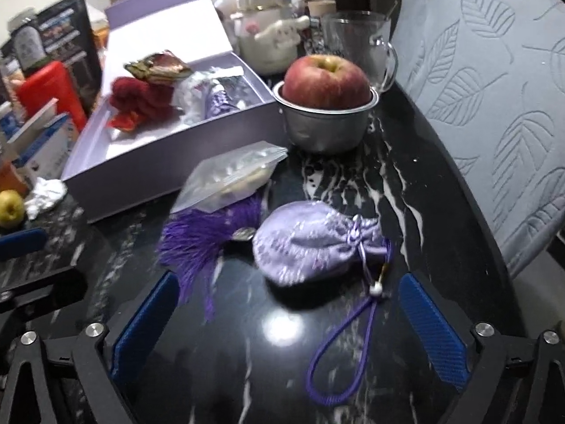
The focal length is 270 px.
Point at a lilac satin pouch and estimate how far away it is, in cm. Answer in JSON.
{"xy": [306, 241], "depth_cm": 15.3}
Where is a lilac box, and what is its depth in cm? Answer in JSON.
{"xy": [114, 170], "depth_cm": 20.9}
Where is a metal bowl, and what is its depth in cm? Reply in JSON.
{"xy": [316, 131], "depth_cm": 22.8}
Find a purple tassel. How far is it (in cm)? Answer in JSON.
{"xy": [195, 237], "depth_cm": 20.4}
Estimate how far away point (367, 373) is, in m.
0.123
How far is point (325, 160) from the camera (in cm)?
25.7
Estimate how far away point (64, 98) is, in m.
0.321
